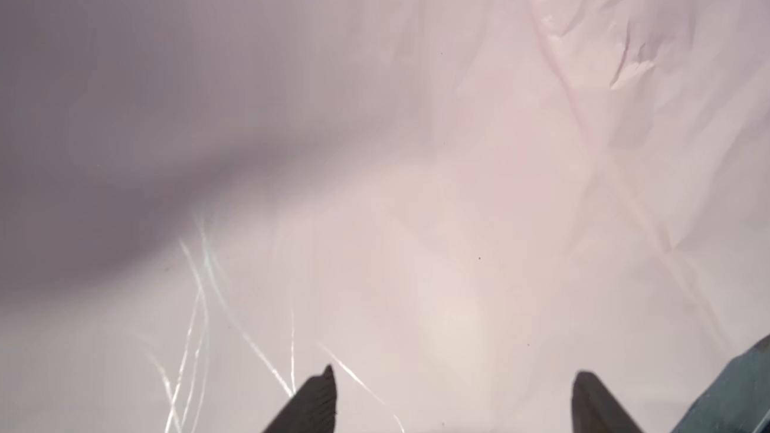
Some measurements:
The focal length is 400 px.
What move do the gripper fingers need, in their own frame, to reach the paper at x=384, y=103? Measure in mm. 23 mm to the left, 37 mm up, 102 mm forward
